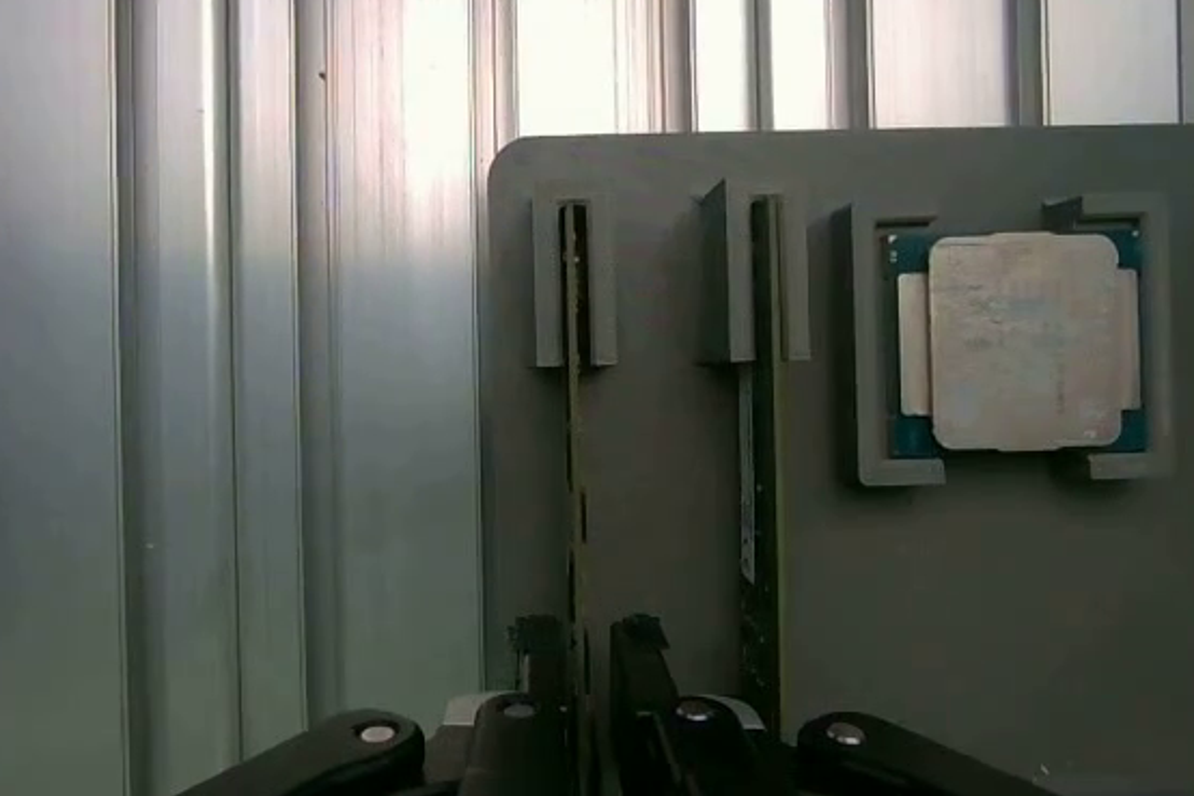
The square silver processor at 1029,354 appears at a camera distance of 16.8 centimeters.
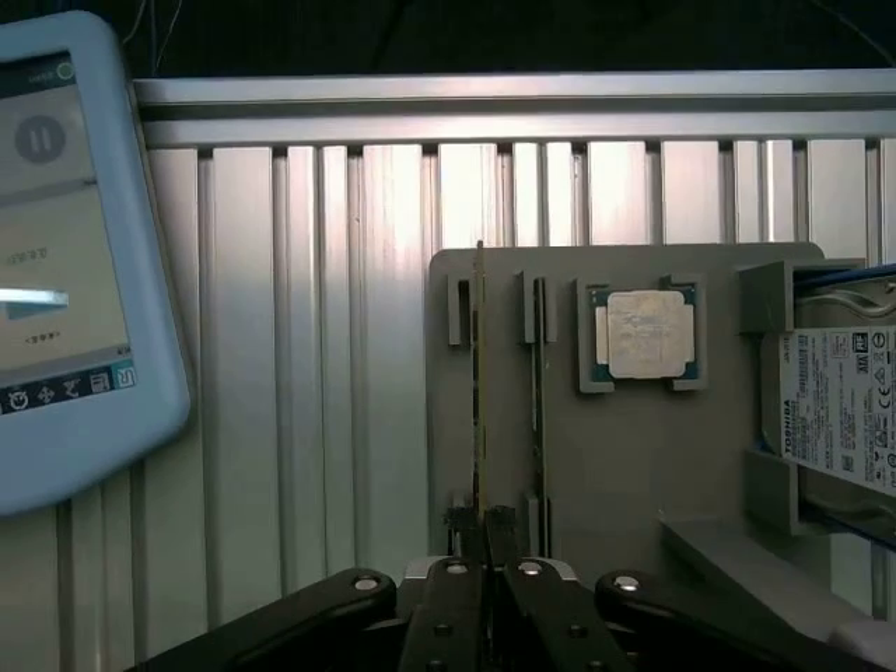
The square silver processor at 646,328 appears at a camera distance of 27.2 centimeters.
